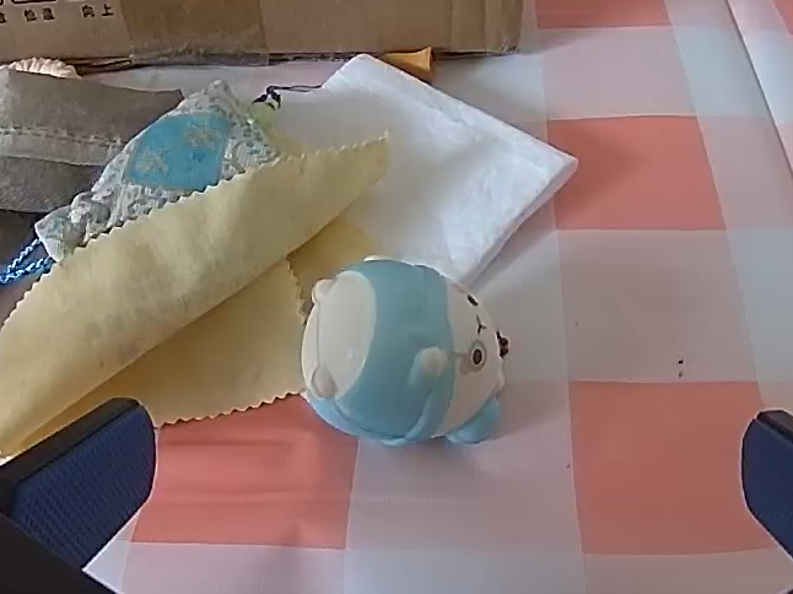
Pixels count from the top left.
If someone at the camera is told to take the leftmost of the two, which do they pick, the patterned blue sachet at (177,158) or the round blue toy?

The patterned blue sachet.

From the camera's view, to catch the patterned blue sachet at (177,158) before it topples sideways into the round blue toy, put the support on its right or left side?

Right.

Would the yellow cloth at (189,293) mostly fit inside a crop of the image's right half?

No.

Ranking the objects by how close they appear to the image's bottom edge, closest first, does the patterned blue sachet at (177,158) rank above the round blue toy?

No.

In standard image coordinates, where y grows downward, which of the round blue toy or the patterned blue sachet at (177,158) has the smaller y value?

The patterned blue sachet.

